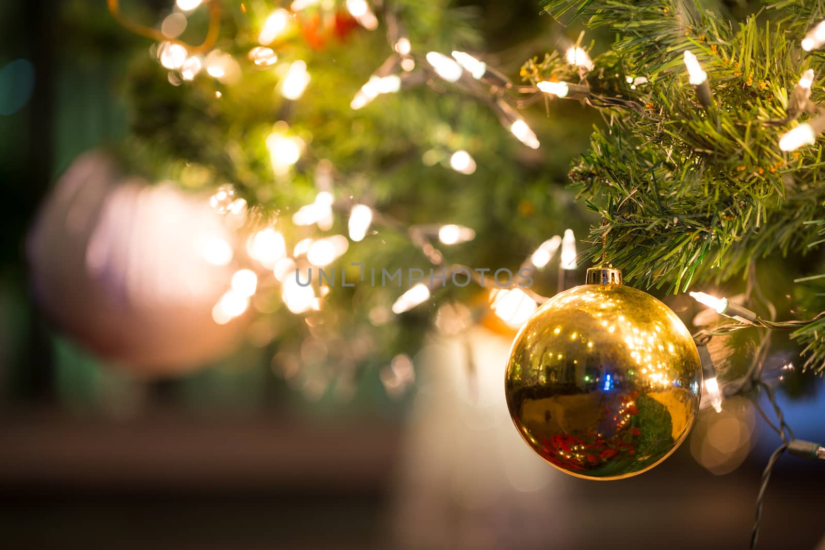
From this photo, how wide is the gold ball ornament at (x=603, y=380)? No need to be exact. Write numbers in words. seven centimetres
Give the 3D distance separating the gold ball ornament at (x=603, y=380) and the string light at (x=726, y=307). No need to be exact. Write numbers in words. six centimetres
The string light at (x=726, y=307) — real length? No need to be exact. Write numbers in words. three centimetres
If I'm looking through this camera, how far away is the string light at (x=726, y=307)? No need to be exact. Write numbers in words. thirty centimetres
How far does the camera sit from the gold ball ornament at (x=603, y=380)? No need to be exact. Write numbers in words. twenty-nine centimetres
